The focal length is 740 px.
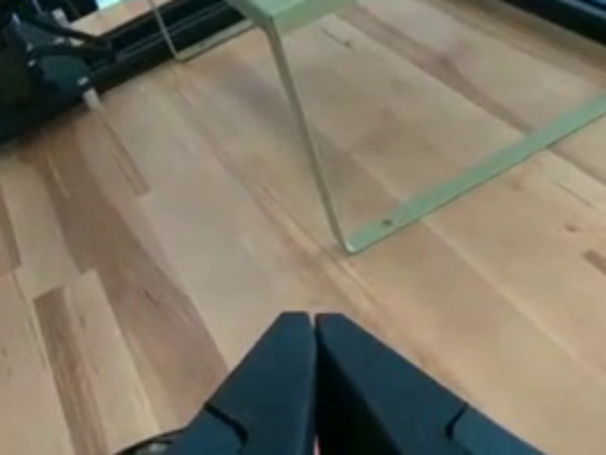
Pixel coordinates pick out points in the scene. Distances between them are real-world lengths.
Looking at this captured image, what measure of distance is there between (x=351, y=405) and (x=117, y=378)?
338mm

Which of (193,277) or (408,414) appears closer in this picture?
(408,414)

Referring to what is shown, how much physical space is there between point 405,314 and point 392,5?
1.096 ft

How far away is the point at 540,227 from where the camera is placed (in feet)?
1.314

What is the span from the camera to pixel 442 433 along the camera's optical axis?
0.069 metres

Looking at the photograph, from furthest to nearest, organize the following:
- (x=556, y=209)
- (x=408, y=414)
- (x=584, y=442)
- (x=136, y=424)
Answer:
(x=556, y=209) → (x=136, y=424) → (x=584, y=442) → (x=408, y=414)

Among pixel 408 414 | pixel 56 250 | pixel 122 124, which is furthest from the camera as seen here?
pixel 122 124

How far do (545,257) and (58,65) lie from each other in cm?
45.0

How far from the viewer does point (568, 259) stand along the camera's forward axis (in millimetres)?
379

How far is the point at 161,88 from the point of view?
0.620 m

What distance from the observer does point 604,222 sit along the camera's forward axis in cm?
39.1

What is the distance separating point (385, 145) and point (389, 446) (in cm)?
42.7

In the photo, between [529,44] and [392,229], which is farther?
[529,44]

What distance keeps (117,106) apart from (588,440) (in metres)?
0.451

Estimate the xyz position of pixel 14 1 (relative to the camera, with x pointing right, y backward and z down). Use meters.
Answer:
(-0.239, -0.592, -0.187)

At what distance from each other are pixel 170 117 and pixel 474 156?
0.811 feet

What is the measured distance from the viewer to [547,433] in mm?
315

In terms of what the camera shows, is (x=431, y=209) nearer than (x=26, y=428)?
No

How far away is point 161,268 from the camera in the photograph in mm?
452

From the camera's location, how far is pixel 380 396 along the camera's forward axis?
0.077 metres

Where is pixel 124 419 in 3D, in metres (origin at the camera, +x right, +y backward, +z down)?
(-0.091, -0.374, 0.098)

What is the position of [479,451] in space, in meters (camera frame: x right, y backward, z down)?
(0.015, -0.066, 0.019)

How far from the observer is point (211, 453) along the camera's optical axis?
0.065m
